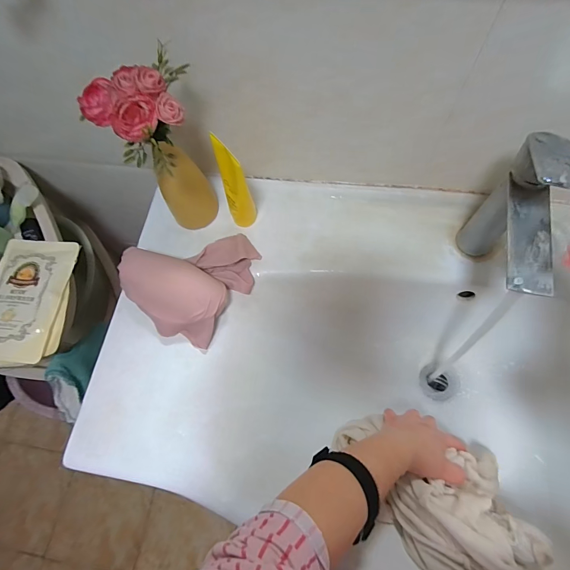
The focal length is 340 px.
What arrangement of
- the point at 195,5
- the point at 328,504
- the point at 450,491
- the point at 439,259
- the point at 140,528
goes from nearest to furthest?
the point at 328,504, the point at 195,5, the point at 450,491, the point at 439,259, the point at 140,528

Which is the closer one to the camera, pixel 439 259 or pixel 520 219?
pixel 520 219

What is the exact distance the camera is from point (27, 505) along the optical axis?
117.8 cm

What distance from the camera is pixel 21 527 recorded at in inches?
45.83

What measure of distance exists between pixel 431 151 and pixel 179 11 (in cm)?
32.9

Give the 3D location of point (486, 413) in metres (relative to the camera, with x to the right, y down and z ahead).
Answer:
(0.324, 0.207, 0.551)

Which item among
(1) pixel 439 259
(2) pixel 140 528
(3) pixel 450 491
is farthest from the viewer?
(2) pixel 140 528

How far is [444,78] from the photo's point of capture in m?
0.35

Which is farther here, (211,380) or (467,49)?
(211,380)

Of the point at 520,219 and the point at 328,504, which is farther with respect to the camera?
the point at 520,219

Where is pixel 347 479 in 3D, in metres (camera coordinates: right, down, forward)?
(0.058, 0.178, 0.315)

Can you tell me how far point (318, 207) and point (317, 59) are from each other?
0.20 m

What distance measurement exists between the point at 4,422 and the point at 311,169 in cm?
149.3

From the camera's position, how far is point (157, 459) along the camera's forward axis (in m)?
0.42

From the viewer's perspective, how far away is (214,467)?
0.43 meters

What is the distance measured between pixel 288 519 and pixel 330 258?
0.33 meters

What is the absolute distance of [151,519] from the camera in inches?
44.20

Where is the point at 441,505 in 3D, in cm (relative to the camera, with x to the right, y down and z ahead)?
(17.2, 24.3, 37.8)

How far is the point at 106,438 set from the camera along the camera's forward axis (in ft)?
1.40

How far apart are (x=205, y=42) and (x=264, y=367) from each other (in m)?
0.40

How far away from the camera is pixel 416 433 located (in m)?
0.41

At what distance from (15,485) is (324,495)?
4.670 feet

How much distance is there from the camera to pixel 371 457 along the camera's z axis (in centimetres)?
34.9
